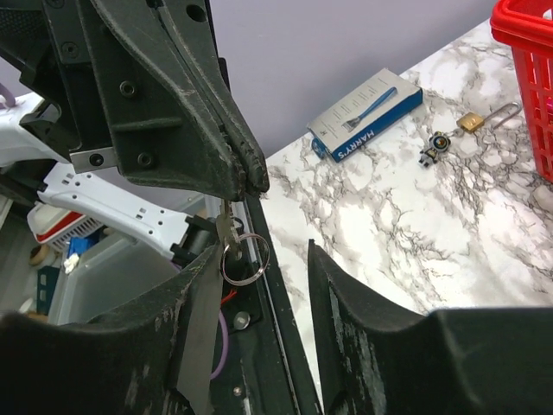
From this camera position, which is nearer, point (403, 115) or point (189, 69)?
point (189, 69)

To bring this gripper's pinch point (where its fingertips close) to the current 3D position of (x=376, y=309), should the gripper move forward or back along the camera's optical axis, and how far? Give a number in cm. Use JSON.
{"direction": "back", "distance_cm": 7.0}

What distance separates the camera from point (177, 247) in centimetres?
48.4

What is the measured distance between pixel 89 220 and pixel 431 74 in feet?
6.204

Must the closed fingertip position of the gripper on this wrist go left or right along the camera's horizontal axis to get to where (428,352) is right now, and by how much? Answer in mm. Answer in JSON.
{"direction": "right", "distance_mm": 22}

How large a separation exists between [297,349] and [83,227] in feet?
6.008

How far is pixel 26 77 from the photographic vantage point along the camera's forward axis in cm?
21.1

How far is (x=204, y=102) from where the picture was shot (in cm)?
11.2

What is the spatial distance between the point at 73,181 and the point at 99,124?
365mm

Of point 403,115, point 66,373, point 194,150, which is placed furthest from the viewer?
point 403,115

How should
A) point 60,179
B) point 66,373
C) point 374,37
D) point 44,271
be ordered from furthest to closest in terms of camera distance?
point 44,271 > point 374,37 > point 60,179 > point 66,373

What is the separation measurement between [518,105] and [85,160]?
589 millimetres

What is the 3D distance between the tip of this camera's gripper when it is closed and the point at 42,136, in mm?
247

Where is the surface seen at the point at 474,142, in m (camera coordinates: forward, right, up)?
(0.512, 0.299, 0.102)

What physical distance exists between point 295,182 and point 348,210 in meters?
0.142

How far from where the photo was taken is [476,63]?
59.8cm

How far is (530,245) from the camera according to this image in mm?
398

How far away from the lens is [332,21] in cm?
61.8

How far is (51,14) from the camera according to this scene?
0.131 m

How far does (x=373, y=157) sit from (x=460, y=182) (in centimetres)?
15.5

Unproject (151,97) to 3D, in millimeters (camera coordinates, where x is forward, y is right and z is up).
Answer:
(138, -52, 46)

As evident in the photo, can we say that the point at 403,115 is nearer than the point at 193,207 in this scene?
Yes

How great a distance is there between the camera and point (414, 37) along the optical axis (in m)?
0.674

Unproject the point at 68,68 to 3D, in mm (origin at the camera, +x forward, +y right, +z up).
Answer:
(139, -87, 58)

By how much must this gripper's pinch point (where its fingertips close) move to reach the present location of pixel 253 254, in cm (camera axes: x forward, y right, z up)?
(45.7, -3.9, -6.1)

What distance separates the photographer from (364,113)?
62.4 centimetres

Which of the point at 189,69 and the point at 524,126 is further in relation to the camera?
the point at 524,126
